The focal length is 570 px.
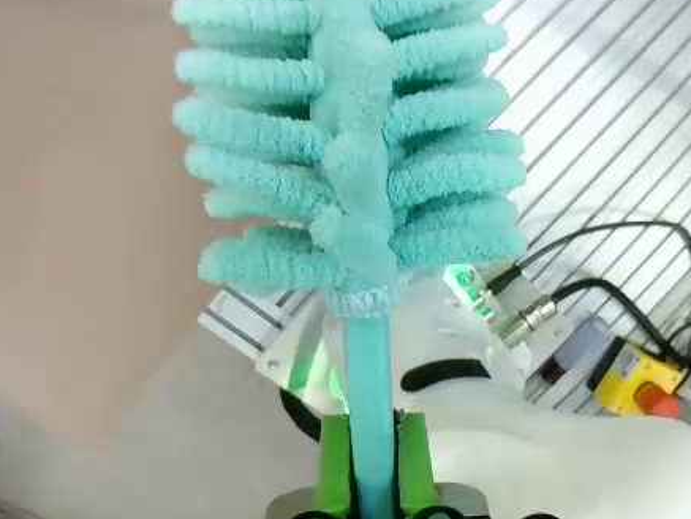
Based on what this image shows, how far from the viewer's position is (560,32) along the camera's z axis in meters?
0.483

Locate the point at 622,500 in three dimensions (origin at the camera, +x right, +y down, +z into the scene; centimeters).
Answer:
(10.8, 9.2, 19.0)

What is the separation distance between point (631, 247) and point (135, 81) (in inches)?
19.98

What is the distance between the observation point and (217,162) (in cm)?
10.4

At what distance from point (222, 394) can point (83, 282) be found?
1.057 metres

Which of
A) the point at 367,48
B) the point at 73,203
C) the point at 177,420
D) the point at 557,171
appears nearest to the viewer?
the point at 367,48

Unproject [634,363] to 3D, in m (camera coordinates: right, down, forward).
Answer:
(0.324, 0.111, 0.578)

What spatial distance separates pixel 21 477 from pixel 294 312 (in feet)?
4.352

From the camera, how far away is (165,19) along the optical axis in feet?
1.038

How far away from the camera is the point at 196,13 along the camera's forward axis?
102mm

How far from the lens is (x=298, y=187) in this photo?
0.101m

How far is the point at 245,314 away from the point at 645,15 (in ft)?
1.626

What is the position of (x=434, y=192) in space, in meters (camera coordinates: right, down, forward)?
(0.016, -0.012, 0.102)

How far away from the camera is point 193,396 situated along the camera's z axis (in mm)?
1348

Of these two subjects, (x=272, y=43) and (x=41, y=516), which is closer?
(x=272, y=43)

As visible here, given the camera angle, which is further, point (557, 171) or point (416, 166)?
point (557, 171)

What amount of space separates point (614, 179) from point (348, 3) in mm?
525

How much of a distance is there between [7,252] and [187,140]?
0.475 ft

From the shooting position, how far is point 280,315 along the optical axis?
1.750ft

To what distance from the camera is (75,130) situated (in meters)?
0.326

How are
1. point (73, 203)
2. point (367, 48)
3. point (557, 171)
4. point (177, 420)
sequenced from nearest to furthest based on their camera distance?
point (367, 48), point (73, 203), point (557, 171), point (177, 420)

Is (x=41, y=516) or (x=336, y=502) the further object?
(x=41, y=516)

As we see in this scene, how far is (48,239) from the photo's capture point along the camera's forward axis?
13.55 inches
